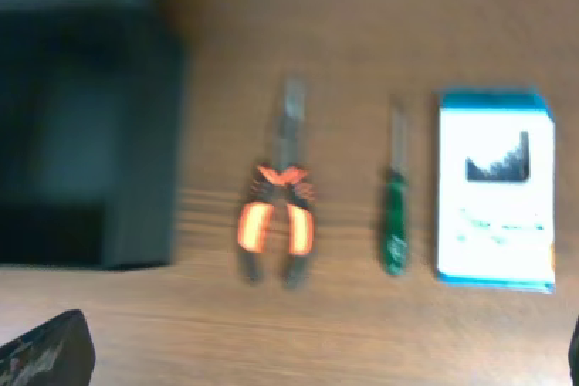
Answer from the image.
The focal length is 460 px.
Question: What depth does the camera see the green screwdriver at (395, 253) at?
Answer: 0.337 m

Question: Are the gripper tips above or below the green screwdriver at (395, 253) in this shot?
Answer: Below

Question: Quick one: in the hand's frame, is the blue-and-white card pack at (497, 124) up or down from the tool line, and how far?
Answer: Down 0.041 m

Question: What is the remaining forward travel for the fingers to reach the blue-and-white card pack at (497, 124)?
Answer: 0.247 m

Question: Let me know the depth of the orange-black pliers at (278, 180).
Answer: 0.363 m

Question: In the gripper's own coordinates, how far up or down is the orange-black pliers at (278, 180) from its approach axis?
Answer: Down 0.090 m

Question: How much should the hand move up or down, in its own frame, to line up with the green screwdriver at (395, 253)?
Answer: Down 0.127 m

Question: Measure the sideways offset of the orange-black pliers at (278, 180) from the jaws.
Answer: Left 0.047 m

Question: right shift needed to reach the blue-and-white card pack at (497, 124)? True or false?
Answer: True

